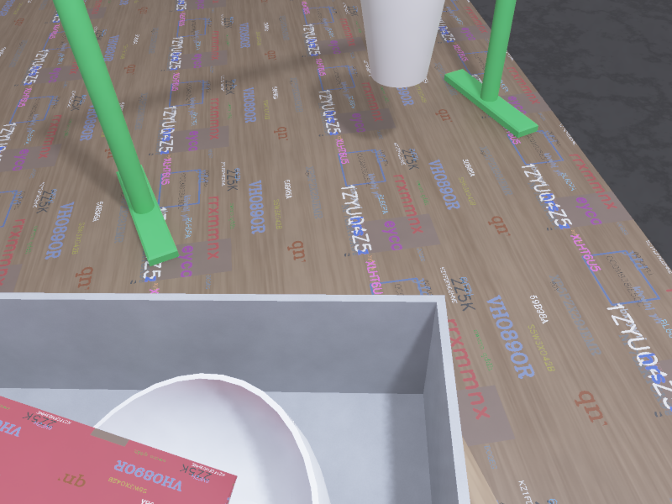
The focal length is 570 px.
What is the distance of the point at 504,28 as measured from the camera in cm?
67.0

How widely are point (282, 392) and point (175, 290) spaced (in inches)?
6.30

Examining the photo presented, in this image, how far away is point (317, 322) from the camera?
15.60 inches

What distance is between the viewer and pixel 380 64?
1.871ft

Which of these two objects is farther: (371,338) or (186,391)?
(371,338)

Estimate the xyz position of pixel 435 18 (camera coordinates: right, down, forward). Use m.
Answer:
(0.093, -0.219, 0.536)

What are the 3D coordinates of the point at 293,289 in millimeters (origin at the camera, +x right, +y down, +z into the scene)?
(-40, 36, 545)

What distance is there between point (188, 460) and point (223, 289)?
25.9cm

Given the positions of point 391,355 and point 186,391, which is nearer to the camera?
point 186,391

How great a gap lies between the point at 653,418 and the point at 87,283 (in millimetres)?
511

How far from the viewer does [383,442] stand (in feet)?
1.42

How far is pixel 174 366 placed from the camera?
1.454 feet

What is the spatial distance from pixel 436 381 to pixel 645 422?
189 mm

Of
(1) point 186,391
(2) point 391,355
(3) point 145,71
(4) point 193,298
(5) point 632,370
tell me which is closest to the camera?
(1) point 186,391

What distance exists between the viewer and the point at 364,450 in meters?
0.43

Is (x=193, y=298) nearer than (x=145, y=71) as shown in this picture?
Yes

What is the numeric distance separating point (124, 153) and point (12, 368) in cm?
21.9

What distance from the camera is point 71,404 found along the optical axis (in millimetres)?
464

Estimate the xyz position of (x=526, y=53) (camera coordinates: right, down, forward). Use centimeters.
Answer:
(89.9, -93.8, 270.3)

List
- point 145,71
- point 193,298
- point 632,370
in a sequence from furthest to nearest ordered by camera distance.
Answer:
point 145,71 → point 632,370 → point 193,298

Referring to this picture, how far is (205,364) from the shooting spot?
0.44 m

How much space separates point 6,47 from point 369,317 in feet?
2.80

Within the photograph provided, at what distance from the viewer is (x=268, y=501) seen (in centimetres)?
34.0
